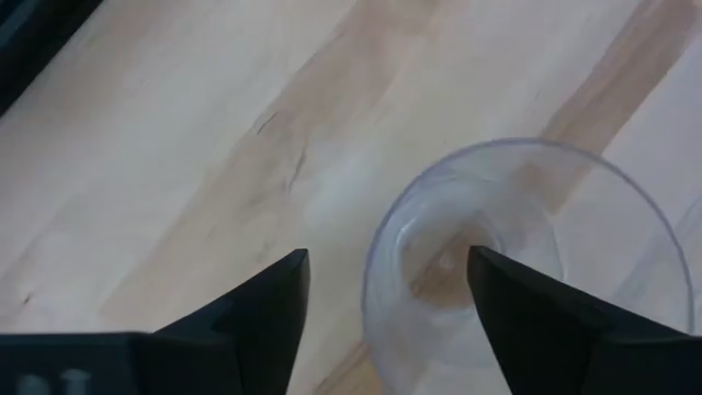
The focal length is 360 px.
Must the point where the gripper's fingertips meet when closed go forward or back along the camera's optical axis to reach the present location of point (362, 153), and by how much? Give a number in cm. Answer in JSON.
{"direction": "forward", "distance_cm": 5.5}

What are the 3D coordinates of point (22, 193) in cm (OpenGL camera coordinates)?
(-15.6, 0.4, -16.5)

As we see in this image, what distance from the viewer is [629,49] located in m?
0.166

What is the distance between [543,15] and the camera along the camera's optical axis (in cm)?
16.7

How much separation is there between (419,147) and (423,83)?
0.030 metres

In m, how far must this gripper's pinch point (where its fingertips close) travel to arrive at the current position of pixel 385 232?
0.053

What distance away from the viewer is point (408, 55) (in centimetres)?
16.7

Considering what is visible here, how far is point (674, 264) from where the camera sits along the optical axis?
6.28 inches

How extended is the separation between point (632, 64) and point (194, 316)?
20.7 cm

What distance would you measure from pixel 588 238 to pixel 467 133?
7.3cm

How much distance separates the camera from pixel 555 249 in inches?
6.33

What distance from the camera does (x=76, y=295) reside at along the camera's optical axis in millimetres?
162

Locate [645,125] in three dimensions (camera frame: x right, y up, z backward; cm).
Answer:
(13.5, 3.5, -16.3)

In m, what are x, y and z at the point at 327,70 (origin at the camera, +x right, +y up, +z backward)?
(-0.013, 0.061, -0.167)

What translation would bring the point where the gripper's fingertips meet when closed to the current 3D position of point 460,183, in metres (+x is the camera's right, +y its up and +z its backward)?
(0.038, 0.027, -0.054)

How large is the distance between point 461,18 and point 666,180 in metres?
0.121

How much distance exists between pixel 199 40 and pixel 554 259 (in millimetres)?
195

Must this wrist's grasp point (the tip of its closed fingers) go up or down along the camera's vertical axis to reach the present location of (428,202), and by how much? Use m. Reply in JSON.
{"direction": "up", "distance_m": 0.019}

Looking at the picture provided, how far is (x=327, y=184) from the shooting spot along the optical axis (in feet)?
0.538

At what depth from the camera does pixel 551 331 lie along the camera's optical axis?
0.223ft

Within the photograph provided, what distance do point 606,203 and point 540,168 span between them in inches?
1.34

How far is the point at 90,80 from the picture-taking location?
0.550ft
